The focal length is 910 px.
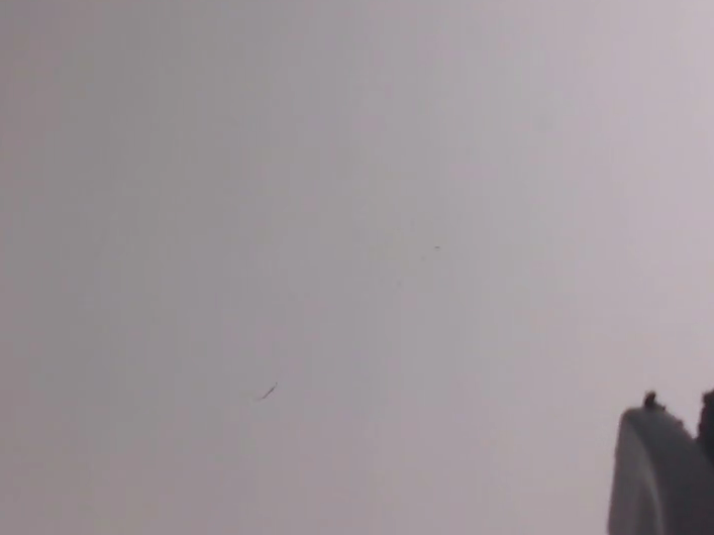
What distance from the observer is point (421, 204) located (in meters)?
0.48

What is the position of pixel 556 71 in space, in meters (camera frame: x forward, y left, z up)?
(0.494, -0.107, 0.105)

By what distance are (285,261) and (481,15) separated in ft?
0.56

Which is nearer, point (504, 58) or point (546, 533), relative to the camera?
point (546, 533)

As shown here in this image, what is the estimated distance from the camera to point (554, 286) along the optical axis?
1.559 ft

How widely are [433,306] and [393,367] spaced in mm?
38

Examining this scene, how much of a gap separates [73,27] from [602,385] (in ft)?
1.12

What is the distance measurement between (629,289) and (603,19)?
0.15m

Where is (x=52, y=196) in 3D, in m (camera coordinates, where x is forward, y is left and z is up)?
(0.483, 0.163, 0.038)

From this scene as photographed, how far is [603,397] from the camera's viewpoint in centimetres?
46.6

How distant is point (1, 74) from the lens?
1.623 ft

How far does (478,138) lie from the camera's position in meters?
0.49

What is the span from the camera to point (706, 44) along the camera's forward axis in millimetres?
495

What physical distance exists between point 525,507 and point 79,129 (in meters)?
0.30

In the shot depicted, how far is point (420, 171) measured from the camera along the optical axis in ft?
1.59

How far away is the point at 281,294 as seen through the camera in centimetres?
47.4

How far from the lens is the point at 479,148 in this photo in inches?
19.18

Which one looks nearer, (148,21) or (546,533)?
(546,533)

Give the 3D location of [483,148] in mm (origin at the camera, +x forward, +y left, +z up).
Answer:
(487, -67, 63)

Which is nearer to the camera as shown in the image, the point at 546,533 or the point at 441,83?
the point at 546,533

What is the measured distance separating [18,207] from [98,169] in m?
0.05
